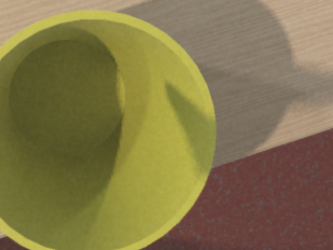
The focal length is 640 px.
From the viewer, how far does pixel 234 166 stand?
1111 mm

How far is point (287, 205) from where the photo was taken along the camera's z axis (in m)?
1.151

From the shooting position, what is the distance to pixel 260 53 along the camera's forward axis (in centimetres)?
33.1

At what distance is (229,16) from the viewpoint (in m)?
0.323

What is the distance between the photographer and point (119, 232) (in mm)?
240

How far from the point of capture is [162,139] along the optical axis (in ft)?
0.877

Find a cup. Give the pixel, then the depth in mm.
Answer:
[87,136], 313 mm
